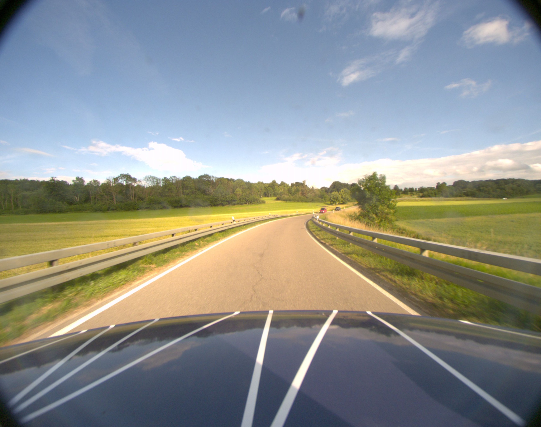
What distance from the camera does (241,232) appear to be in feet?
50.4

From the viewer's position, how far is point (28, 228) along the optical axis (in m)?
61.3

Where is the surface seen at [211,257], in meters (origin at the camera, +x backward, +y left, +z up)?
(-7.13, 2.24, -1.56)

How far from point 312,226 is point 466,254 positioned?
18758 mm

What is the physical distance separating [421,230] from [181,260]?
44.1m

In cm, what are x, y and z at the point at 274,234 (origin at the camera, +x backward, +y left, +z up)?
(-1318, -24, -132)

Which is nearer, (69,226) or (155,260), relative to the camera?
(155,260)

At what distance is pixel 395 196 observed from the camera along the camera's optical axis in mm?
22614

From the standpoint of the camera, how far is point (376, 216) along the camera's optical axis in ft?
80.8

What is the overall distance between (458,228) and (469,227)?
2.81 meters

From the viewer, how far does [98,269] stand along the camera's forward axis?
3951mm

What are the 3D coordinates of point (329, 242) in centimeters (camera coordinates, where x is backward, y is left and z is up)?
(-978, -299, -137)

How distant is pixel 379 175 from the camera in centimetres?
2382

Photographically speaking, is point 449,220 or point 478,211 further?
point 478,211

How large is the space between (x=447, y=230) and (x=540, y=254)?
607 inches

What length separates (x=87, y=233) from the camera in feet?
155

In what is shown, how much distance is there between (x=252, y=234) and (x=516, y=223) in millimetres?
60593

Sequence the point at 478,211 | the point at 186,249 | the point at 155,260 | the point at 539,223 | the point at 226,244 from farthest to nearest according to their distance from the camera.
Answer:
the point at 478,211 > the point at 539,223 > the point at 226,244 > the point at 186,249 > the point at 155,260

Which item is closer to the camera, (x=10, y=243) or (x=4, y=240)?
(x=10, y=243)

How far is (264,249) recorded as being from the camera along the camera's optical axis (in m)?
8.70

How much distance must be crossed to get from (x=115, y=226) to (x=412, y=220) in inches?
3530

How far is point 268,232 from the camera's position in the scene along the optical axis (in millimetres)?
15330

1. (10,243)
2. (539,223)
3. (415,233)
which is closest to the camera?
(415,233)
